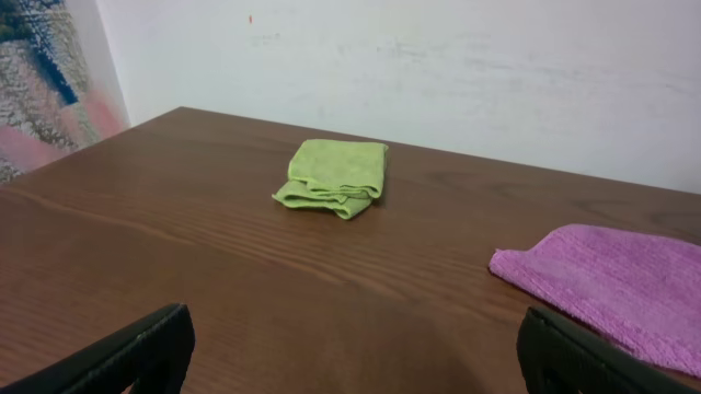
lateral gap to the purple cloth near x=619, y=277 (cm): right by 27.2
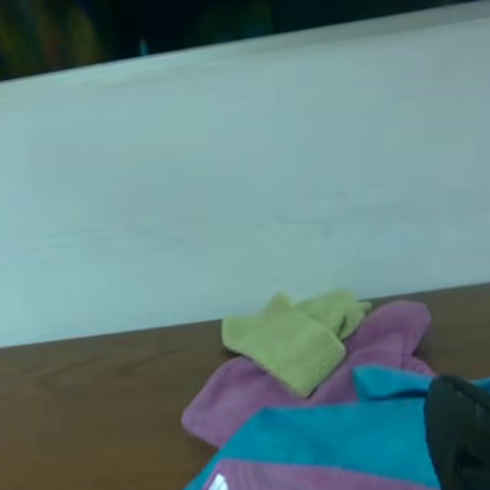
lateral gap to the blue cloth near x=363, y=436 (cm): right by 13.3
